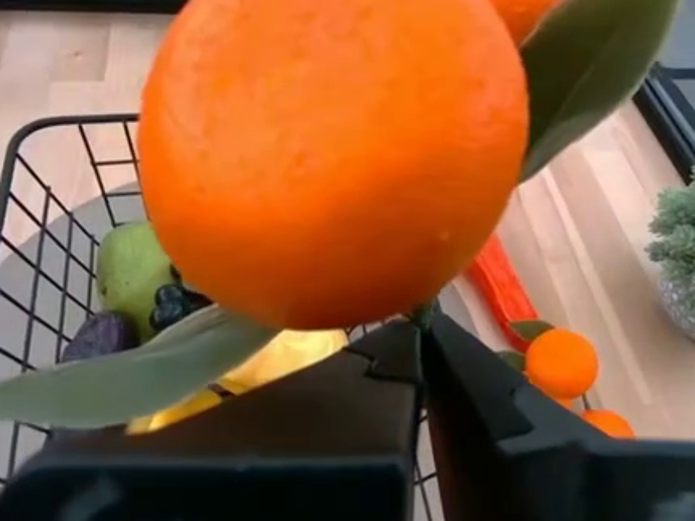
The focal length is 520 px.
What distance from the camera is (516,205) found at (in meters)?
0.493

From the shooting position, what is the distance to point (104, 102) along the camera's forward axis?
0.496m

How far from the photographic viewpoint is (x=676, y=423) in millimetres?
394

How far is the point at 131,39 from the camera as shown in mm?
548

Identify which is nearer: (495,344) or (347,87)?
(347,87)

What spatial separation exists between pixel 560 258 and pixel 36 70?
0.520 meters

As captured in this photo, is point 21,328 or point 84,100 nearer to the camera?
point 21,328

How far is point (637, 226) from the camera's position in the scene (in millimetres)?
498

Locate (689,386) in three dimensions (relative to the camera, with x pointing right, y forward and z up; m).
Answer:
(0.274, 0.413, -0.101)

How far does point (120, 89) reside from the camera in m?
0.507

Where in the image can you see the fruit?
(344, 165)

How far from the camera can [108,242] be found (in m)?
0.335

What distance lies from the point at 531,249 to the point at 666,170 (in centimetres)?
21.1

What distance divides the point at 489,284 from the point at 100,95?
1.294 ft

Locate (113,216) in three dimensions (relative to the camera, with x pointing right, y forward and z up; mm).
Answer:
(-186, 423, 35)

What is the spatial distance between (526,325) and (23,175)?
422 mm

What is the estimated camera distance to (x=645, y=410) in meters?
0.395
